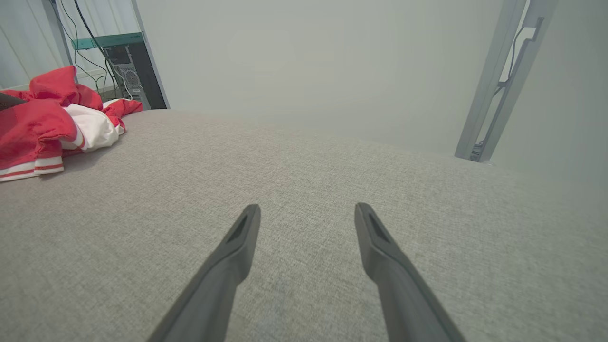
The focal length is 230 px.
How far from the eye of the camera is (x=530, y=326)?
93mm

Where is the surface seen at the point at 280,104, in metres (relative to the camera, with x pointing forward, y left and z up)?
(0.630, 0.057, 0.176)

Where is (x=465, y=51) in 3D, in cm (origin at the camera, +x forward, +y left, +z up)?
(40.0, -28.7, 20.8)

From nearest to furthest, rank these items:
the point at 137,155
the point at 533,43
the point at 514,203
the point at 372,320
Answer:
the point at 372,320
the point at 514,203
the point at 137,155
the point at 533,43

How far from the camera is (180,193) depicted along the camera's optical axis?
0.189 meters

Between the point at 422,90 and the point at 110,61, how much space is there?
1.276 m

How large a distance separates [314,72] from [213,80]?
1.089 ft

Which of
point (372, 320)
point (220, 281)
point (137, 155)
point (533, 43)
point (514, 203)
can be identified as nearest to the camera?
point (220, 281)

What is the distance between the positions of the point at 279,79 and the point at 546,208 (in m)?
0.556

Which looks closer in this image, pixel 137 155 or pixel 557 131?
pixel 137 155

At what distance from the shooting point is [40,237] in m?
0.155

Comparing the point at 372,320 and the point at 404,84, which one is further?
the point at 404,84

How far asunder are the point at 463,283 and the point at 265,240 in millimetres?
107

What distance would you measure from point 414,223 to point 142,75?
1430 mm

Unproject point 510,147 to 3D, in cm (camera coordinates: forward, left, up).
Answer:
(44.0, -40.4, 4.5)

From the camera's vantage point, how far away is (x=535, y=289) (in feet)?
0.352

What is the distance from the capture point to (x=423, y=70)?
44.3 centimetres

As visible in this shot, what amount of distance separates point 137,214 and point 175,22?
698 mm

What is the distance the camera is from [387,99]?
1.642 ft

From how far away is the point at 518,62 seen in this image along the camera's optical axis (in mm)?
377

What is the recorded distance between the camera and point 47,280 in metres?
0.127

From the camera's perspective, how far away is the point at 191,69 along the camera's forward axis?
0.711 metres

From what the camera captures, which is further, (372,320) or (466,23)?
(466,23)
